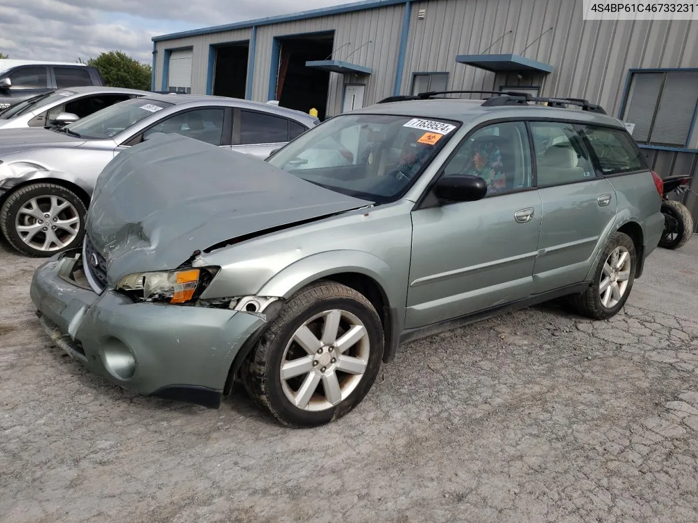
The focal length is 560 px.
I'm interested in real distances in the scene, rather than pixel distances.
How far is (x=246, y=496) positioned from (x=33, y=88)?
11947 mm

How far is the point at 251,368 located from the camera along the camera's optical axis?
256cm

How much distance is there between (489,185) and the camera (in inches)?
136

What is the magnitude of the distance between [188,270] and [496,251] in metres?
1.87

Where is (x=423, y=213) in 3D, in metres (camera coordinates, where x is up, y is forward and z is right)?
(0.26, 3.06, 0.41)

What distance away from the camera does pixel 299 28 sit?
17.4m

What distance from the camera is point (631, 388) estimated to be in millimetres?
3505

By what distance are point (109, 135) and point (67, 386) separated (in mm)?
3422

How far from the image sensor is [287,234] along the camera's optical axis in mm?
2602

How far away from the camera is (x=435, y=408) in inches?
122

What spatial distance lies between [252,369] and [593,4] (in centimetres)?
1075

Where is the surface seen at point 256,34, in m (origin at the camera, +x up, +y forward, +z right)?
(7.77, 19.27, -3.17)

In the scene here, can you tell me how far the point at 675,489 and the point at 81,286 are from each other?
3007mm

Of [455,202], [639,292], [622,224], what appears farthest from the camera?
[639,292]

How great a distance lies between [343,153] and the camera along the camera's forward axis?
371 centimetres

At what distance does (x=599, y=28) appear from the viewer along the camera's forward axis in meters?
10.4

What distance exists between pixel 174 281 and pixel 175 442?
30.1 inches

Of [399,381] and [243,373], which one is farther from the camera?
[399,381]

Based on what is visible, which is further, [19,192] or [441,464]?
[19,192]

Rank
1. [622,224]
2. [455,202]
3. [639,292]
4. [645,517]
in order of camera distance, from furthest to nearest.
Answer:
[639,292] > [622,224] > [455,202] > [645,517]

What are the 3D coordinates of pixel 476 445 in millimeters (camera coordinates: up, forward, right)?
(-908, 2761, 629)

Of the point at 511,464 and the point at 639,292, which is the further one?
the point at 639,292

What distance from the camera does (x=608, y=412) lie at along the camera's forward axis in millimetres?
3177
